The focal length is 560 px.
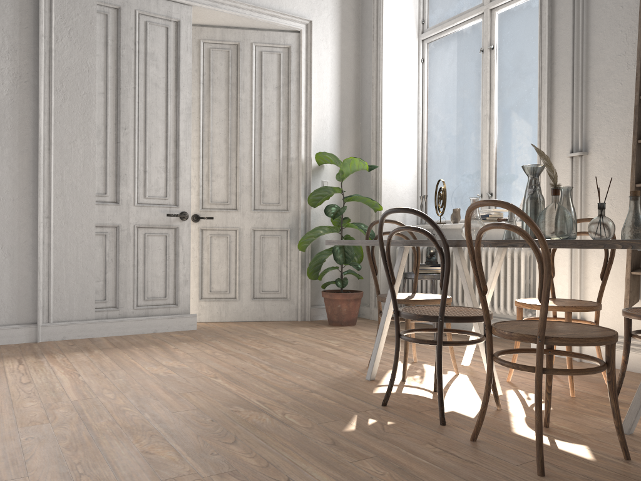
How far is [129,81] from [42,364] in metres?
2.37

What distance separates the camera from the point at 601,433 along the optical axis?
2244 millimetres

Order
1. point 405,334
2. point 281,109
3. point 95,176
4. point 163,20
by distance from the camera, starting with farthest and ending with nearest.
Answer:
1. point 281,109
2. point 163,20
3. point 95,176
4. point 405,334

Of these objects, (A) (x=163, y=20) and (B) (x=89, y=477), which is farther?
(A) (x=163, y=20)

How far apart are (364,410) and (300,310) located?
114 inches

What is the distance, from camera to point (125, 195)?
4.55 m

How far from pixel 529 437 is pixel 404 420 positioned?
0.50 metres

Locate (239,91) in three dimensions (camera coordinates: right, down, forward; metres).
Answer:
(-0.77, -1.47, 5.30)

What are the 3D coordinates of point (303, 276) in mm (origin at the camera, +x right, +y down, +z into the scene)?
(-162, 304, 5415)

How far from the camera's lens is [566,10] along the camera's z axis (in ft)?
12.3

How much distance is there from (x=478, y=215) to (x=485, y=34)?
282 centimetres

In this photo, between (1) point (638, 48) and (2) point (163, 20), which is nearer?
(1) point (638, 48)

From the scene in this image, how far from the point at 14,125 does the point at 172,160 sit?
1.20 meters

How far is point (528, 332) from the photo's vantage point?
1973 millimetres

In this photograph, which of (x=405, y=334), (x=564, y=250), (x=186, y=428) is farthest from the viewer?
(x=564, y=250)

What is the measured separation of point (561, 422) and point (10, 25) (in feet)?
14.5

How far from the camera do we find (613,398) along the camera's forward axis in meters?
1.99

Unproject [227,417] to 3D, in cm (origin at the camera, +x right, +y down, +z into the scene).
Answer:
(-40, 75, 242)

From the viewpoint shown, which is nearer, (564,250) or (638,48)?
(638,48)

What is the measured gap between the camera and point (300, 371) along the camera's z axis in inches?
129

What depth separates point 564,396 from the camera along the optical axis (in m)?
2.80

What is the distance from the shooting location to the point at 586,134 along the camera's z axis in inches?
143

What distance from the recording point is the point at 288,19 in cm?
529
